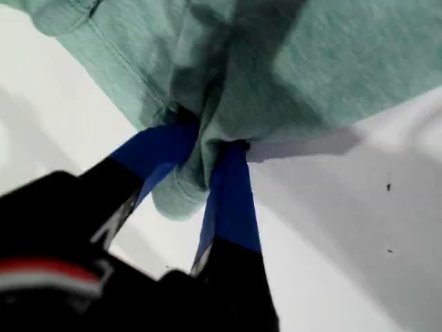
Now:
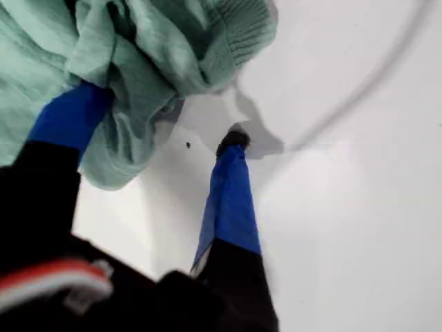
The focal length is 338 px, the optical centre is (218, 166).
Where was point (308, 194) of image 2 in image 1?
out of view
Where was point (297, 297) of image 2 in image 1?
out of view
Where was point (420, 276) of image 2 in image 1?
out of view
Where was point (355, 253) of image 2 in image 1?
out of view
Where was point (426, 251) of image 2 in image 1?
out of view
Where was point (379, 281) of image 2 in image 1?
out of view
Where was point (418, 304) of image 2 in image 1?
out of view
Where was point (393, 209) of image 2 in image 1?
out of view
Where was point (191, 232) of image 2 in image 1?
out of view
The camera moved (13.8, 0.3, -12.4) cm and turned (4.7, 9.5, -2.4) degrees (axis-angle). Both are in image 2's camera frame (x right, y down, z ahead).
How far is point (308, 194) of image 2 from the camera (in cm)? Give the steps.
In image 1: out of view, so can't triangulate
Depth by eye ≈ 18.4 cm
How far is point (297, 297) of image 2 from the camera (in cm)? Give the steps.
In image 1: out of view, so can't triangulate
Depth by eye ≈ 23.2 cm
